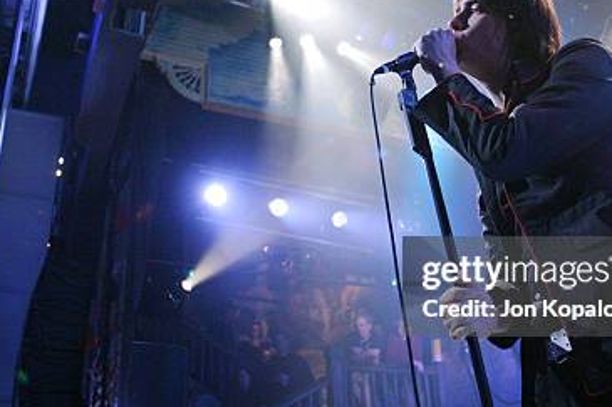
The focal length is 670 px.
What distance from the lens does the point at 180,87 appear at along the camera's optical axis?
871 cm

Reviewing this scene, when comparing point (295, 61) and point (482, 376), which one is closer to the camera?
point (482, 376)

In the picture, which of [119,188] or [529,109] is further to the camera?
[119,188]

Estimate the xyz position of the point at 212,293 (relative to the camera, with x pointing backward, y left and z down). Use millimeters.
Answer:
(-9974, 1393, 1338)

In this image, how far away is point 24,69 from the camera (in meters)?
6.85

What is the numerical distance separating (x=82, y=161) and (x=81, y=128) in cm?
68

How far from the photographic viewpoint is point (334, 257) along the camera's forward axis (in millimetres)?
10965

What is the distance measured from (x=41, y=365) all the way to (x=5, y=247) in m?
1.40

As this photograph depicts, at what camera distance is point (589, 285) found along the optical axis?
4.18 ft

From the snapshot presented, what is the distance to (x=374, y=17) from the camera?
8955mm

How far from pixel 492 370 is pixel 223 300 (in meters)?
3.97

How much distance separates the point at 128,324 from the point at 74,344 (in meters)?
1.49

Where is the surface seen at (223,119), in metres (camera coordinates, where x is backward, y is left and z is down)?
(-10.05, 1.24, -1.28)

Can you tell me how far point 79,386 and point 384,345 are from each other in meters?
4.29

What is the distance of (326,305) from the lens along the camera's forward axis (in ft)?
34.4

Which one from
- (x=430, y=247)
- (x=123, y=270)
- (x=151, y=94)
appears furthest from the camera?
(x=151, y=94)

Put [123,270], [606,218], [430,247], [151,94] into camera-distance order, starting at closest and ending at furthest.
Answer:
1. [606,218]
2. [430,247]
3. [123,270]
4. [151,94]

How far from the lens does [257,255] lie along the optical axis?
1060 centimetres

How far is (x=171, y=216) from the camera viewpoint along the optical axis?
896 cm

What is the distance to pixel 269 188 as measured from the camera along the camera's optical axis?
10.4m

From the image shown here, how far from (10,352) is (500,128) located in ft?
21.0

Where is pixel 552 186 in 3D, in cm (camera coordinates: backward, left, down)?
(-136, -50, -3)

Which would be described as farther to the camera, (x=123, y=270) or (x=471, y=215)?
(x=471, y=215)
